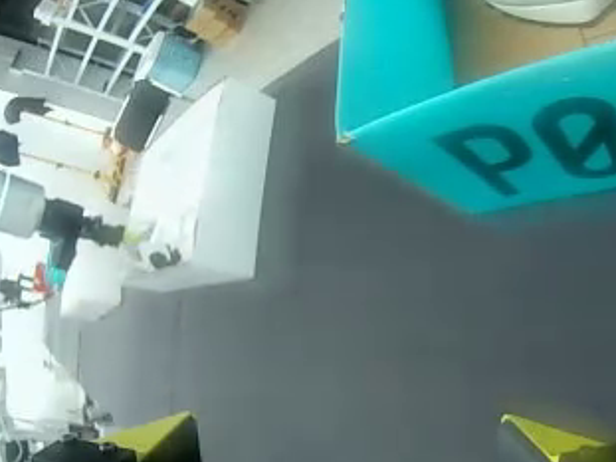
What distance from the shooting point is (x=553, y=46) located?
0.299 metres

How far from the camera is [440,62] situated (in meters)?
0.366

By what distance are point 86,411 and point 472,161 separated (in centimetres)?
429.6

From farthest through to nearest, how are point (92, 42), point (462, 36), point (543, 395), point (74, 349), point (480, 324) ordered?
point (92, 42) → point (74, 349) → point (462, 36) → point (480, 324) → point (543, 395)

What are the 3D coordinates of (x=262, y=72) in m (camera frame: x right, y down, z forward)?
(-0.308, -1.019, 2.554)

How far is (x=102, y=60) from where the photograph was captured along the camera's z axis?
14.142ft

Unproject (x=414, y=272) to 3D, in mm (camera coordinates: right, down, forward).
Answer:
(98, 38, 374)

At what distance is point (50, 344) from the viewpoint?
2.770 metres

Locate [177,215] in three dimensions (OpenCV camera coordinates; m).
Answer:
(-0.221, -0.029, 0.684)

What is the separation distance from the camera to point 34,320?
348.7cm

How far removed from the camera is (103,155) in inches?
177.04

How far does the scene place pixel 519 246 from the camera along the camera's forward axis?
0.982 feet

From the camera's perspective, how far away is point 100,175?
4427 mm

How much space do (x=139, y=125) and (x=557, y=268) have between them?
177.6 centimetres

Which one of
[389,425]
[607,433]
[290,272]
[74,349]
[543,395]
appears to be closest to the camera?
[607,433]

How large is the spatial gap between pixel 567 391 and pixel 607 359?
1.48 inches

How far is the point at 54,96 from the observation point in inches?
161.88

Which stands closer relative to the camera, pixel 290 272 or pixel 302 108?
pixel 290 272

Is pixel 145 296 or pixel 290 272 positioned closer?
pixel 290 272

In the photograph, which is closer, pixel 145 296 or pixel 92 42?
pixel 145 296

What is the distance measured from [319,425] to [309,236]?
0.220 metres

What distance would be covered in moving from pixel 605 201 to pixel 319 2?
2.433m

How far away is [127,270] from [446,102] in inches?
29.76
